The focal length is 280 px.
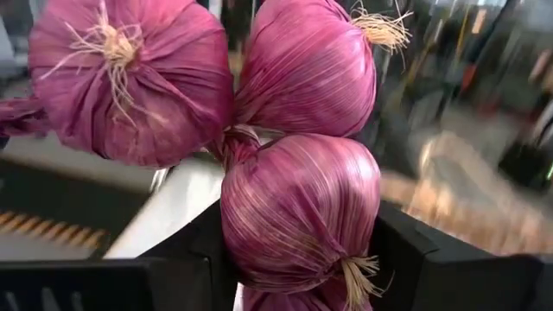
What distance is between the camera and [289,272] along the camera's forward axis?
76 mm

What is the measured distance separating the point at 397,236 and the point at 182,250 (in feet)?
0.166

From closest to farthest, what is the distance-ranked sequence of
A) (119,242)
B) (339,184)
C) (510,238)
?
(339,184) < (510,238) < (119,242)

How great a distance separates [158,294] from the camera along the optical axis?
3.9 cm

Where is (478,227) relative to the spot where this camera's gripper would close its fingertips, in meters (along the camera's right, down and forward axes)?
(0.275, 0.085, 0.281)

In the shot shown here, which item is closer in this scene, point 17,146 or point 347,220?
point 347,220

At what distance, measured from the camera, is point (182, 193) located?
0.605 meters

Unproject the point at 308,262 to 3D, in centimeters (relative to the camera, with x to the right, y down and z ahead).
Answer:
(0.9, 2.9, 7.5)

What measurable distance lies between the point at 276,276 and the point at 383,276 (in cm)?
2.9

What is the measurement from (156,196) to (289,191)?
56.9cm

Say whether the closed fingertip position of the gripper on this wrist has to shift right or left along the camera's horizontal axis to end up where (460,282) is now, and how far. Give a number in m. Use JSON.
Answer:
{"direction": "right", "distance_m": 0.022}

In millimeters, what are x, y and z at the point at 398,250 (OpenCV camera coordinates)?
(30, 23, 67)

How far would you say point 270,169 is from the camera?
75 millimetres

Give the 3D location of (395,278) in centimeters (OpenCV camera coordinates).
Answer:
(3.0, 3.1, 6.9)

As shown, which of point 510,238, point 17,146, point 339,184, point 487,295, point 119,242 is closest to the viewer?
point 487,295

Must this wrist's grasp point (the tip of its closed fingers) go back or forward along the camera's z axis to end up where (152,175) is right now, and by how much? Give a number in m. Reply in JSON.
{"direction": "forward", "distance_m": 0.517}

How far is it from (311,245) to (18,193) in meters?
1.997

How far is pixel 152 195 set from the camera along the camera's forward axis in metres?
0.579

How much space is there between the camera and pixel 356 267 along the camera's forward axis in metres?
0.077

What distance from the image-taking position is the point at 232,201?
3.01 inches

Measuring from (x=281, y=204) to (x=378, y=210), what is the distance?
30 mm

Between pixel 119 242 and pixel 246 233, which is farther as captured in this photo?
pixel 119 242

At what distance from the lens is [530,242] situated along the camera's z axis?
0.384 m

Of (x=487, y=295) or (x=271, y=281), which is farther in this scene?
(x=271, y=281)

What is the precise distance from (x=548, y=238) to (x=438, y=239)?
1.488 ft

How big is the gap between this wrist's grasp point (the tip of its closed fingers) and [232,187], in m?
0.039

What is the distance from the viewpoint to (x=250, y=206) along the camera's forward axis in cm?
7.4
